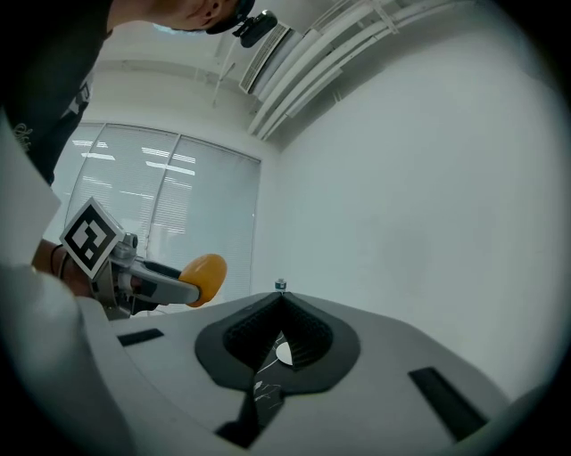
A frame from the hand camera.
**Question:** What's the range from the camera to the spot at [282, 124]?
Options: 28.2 feet | 3.3 feet | 13.8 feet | 6.7 feet
**Answer:** 6.7 feet

**Question:** Distance from camera to the spot at [262, 237] minus distance to the spot at [285, 260]: what is it?
Options: 1.3 feet | 0.7 feet
**Answer:** 0.7 feet

**Question:** Tell me how far it is between the spot at [248, 197] and the spot at [262, 237].
Options: 3.2 feet | 1.8 feet | 6.0 feet | 11.1 feet
**Answer:** 1.8 feet

